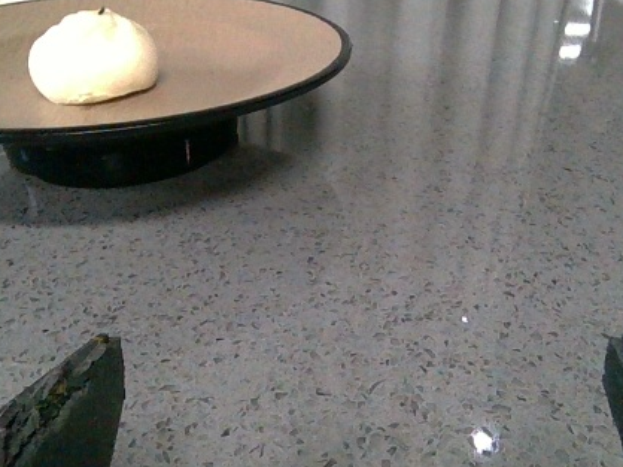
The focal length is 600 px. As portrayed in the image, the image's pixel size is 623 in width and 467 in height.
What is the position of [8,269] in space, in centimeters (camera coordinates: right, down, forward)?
(-10.5, 1.2, 20.3)

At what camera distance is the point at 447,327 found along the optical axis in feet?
0.59

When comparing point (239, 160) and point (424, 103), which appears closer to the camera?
point (239, 160)

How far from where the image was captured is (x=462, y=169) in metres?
0.28

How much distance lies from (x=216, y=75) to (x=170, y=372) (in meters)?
0.19

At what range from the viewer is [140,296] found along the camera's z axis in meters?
0.19

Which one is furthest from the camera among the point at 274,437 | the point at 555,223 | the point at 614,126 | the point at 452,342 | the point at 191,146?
the point at 614,126

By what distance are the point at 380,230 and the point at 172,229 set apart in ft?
0.26

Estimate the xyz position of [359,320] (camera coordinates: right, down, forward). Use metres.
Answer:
(0.015, 0.027, 0.184)

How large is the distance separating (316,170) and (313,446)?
0.15 meters

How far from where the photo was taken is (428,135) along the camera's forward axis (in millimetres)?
314

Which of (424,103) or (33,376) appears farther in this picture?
(424,103)

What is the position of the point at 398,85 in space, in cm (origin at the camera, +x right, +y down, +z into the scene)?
(5.7, -9.6, 38.5)

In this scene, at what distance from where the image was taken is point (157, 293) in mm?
193

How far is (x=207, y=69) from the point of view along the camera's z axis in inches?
12.52

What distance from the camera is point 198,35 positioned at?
34.4cm

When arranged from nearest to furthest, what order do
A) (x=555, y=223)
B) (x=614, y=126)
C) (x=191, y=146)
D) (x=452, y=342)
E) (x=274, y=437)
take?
(x=274, y=437) → (x=452, y=342) → (x=555, y=223) → (x=191, y=146) → (x=614, y=126)

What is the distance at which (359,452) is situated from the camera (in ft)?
0.47

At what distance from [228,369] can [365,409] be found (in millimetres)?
39

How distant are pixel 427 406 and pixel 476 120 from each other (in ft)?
0.72

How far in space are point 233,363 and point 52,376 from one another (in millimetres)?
84

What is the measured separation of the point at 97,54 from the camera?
0.848ft

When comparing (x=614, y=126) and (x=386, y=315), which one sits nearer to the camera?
(x=386, y=315)
